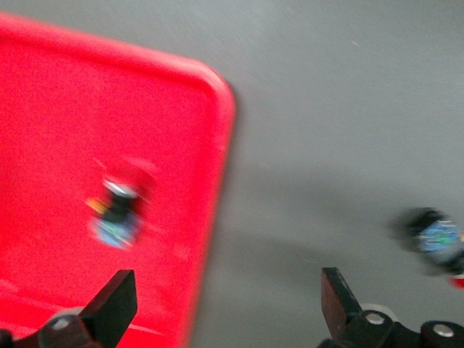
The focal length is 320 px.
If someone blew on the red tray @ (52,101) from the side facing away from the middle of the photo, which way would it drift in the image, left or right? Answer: right
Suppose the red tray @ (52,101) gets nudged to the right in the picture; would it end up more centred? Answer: yes
